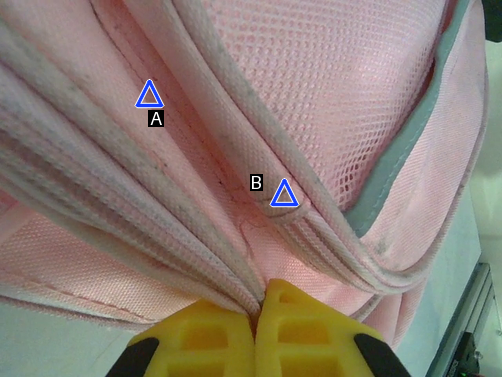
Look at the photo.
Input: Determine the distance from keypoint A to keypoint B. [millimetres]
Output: 39 mm
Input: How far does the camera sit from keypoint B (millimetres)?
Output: 76 mm
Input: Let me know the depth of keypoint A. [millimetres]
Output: 69 mm
